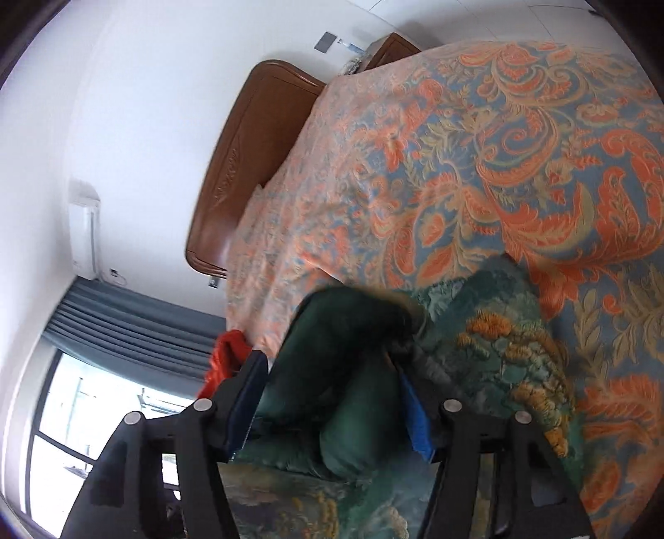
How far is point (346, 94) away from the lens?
29.32 inches

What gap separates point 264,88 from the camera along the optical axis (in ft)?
4.118

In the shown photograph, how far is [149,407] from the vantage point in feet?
7.189

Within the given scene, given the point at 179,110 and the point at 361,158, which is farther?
the point at 179,110

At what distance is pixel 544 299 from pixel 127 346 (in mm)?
2588

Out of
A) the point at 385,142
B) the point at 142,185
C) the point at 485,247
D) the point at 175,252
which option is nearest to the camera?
the point at 485,247

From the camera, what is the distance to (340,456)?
8.5cm

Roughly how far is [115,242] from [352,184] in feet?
8.109

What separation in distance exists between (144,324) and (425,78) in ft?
8.907

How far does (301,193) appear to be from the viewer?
848mm

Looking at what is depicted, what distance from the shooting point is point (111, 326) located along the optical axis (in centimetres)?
175.0

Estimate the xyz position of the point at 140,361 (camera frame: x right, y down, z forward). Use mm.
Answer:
(-1650, 670, 1756)

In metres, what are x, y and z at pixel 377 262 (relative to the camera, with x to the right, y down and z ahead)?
(0.065, -0.030, 0.323)

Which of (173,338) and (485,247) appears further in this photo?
(173,338)

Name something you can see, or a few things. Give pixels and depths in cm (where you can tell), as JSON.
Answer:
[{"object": "curtain", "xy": [125, 328], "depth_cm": 185.2}, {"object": "green garment", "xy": [345, 365]}]

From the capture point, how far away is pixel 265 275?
93.4 centimetres

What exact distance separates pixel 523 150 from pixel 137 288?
298.8cm

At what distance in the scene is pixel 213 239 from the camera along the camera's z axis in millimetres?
1886
